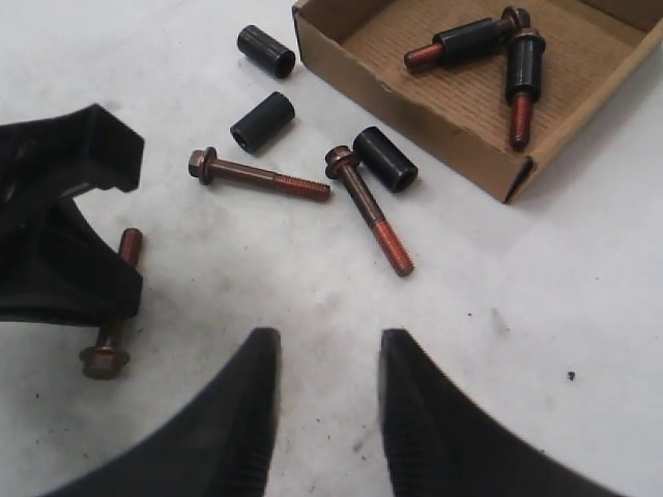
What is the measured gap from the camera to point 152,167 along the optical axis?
0.28 metres

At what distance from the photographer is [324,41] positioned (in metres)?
0.27

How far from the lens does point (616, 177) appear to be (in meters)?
0.26

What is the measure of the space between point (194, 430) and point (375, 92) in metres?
0.22

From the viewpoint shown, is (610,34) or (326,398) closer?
(326,398)

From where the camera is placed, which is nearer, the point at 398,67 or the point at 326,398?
the point at 326,398

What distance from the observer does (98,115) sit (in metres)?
0.15

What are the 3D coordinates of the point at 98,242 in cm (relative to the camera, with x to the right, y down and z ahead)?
(-9.6, 0.7, 21.0)

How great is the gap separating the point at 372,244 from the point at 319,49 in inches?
4.44

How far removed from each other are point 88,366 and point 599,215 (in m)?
0.25

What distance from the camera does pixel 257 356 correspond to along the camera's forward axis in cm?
9.9

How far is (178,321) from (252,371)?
0.518 feet

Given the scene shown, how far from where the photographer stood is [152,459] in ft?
0.22

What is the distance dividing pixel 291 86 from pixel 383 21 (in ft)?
0.24

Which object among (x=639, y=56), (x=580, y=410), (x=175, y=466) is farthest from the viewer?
(x=639, y=56)

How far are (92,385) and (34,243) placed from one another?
8.8cm

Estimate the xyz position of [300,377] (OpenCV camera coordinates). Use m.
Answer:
(-0.013, 0.066, 0.224)

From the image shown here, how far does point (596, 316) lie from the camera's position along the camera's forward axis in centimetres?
22.6

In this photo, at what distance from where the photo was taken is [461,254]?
0.803 ft

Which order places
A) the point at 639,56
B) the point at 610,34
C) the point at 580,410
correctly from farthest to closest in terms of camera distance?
the point at 610,34
the point at 639,56
the point at 580,410

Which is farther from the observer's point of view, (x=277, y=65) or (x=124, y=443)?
(x=277, y=65)

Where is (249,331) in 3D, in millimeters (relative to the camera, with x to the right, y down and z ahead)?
(-38, 49, 235)

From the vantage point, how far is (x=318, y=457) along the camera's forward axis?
0.21 m
